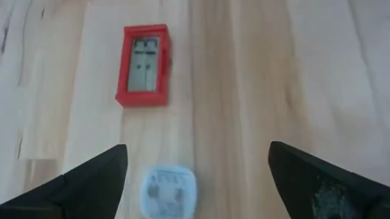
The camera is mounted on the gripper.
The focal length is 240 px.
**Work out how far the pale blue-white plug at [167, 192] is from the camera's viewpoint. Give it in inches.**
Approximately 5.0 in.

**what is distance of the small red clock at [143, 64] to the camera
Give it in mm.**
Approximately 179 mm.

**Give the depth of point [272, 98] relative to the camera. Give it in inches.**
Approximately 6.9 in.

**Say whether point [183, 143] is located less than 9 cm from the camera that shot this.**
Nope.

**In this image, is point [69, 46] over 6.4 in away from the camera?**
Yep.

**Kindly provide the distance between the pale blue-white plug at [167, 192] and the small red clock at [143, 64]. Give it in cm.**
Approximately 9.7 cm.

